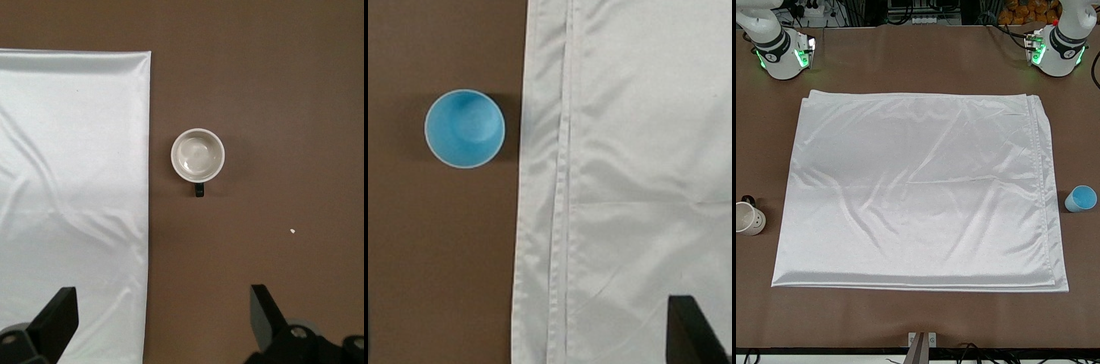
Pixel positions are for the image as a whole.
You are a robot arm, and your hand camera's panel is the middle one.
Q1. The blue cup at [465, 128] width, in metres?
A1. 0.087

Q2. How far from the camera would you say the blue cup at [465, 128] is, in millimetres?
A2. 570

